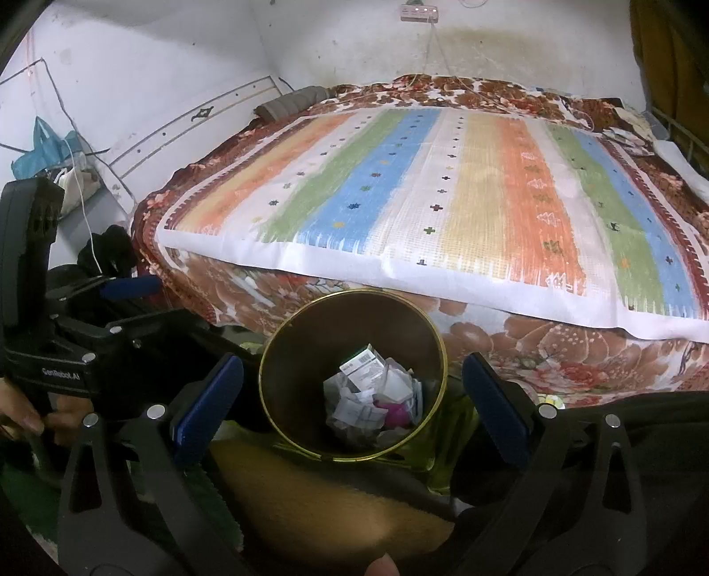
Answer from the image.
The image puts pixel (300,465) at a depth of 0.27 metres.
When pixel (240,443) and pixel (446,126) are compared by camera distance, the farther is pixel (446,126).
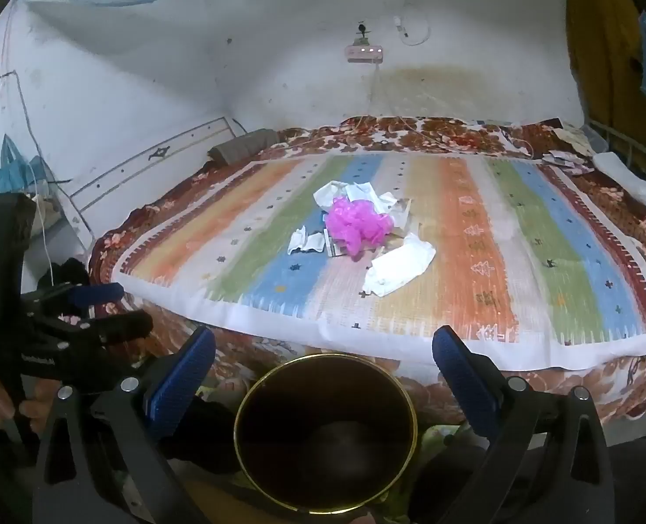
The image puts pixel (296,56) at a depth of 1.17 metres.
When pixel (502,90) and pixel (309,125) are compared by camera distance, the farther is pixel (309,125).
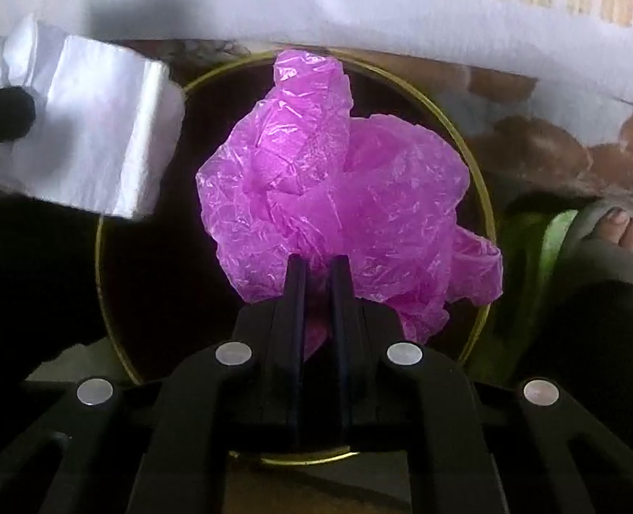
The image puts pixel (293,420) at a depth of 0.07 metres.
When pixel (614,124) and pixel (378,228) are compared by camera distance, the farther is pixel (614,124).
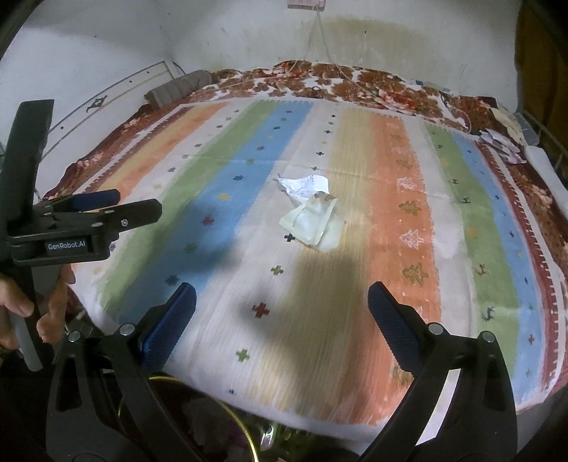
The image puts pixel (316,320) at a depth of 0.24 metres.
When pixel (330,55) and pixel (297,175) are compared by camera distance, the farther is pixel (330,55).
